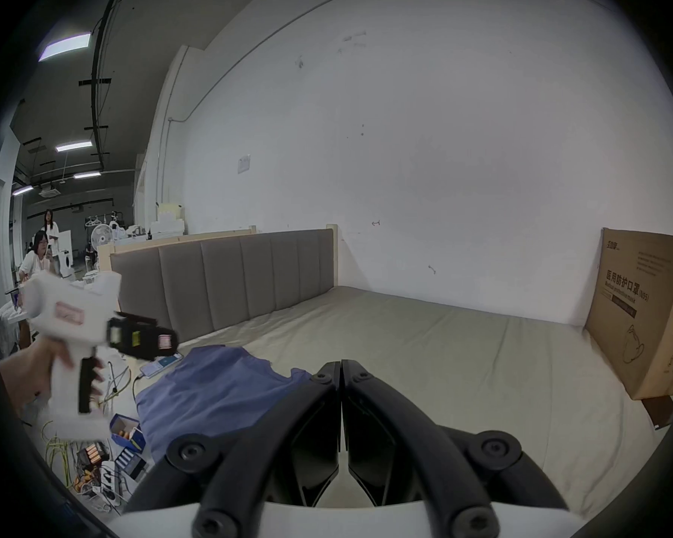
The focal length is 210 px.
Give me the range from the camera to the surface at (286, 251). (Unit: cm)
Roughly 98 centimeters.
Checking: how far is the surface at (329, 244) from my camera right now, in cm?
Estimated at 126 centimeters.
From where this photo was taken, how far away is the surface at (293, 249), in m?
It's 1.01 meters away.
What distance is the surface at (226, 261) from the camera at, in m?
0.74 meters or so.
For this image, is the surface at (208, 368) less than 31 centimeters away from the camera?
No.
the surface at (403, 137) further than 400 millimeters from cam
Yes.
